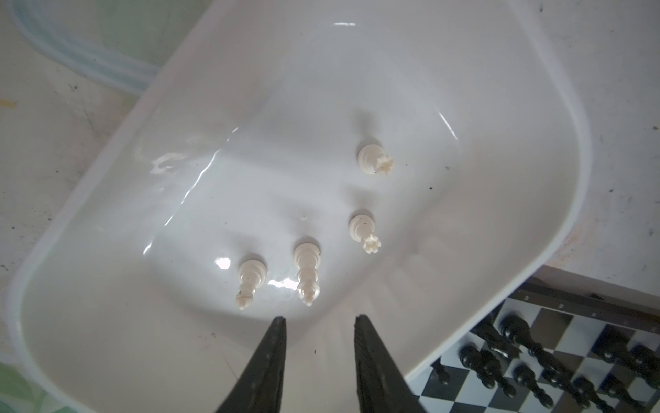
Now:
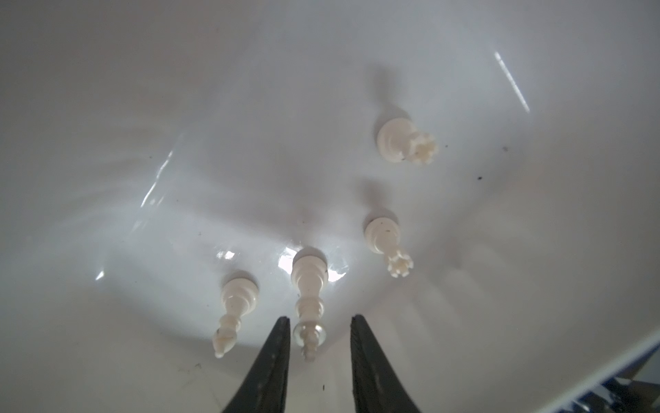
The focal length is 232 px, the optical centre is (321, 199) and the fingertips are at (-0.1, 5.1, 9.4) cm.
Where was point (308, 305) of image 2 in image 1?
[307, 273]
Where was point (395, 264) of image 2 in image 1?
[369, 244]
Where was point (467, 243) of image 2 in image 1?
[423, 234]
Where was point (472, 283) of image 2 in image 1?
[425, 261]
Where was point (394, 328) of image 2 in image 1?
[370, 299]
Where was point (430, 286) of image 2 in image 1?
[397, 266]
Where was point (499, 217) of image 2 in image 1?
[444, 215]
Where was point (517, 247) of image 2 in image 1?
[454, 234]
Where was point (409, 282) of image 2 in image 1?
[382, 264]
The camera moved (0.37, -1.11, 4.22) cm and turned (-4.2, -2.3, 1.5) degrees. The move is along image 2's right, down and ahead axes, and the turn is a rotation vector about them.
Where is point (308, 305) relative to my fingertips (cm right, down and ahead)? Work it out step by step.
In image 1: (307, 273)
Lens distortion: small
Corrected for the turn = (307, 273) rotated by (4.2, 2.3, -1.5) degrees = (318, 255)
Parallax in y = 255 - 305 = -50 px
Pixels from centre = 255 - 199 = 56 px
Depth = (focal length * move down - pixels from centre * move ahead) / parallax = (232 * (-1.11) - 56 * 4.22) / (-50) = (-257.52 - 236.32) / (-50) = -493.84 / (-50) = 9.9 cm
Right of the camera ~ -0.6 cm
Down from the camera ~ 4.3 cm
From the fingertips = (right, down, depth) - fingertips = (-0.6, 4.3, 9.9) - (-0.1, 5.1, 9.4) = (-0.5, -0.8, 0.5) cm
Between the fingers? maybe
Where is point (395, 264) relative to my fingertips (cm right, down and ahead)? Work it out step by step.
In image 1: (369, 244)
Lens distortion: small
Corrected for the turn = (369, 244) rotated by (4.2, 2.3, -1.5) degrees = (379, 226)
Parallax in y = 226 - 264 = -38 px
Pixels from centre = 226 - 199 = 27 px
Depth = (focal length * move down - pixels from centre * move ahead) / parallax = (232 * (-1.11) - 27 * 4.22) / (-38) = (-257.52 - 113.94) / (-38) = -371.46 / (-38) = 9.8 cm
Right of the camera = (x - centre x) * depth / focal length = (395 - 321) * 9.8 / 232 = 3.1 cm
Down from the camera = (y - centre y) * depth / focal length = (264 - 199) * 9.8 / 232 = 2.7 cm
From the fingertips = (right, down, depth) - fingertips = (3.1, 2.7, 9.8) - (-0.1, 5.1, 9.4) = (3.2, -2.4, 0.4) cm
Between the fingers? no
